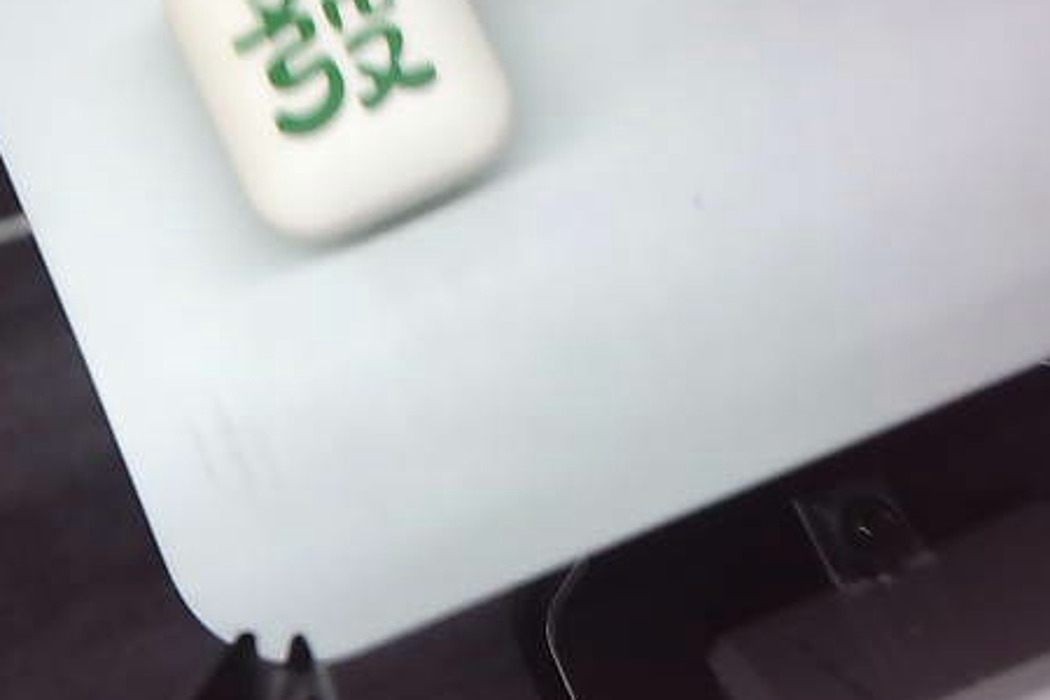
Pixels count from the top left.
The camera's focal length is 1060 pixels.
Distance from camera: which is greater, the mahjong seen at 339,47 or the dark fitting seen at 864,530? The dark fitting
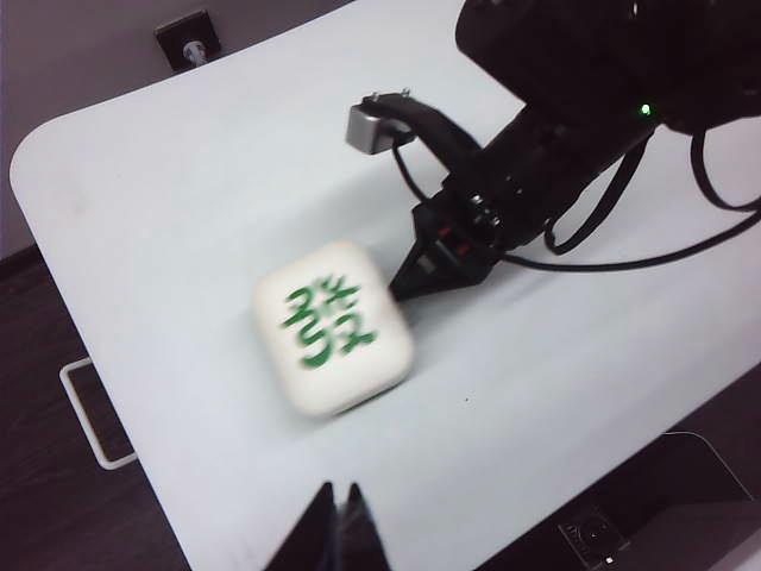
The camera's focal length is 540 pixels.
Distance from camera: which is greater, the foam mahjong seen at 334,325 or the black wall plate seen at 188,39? The black wall plate
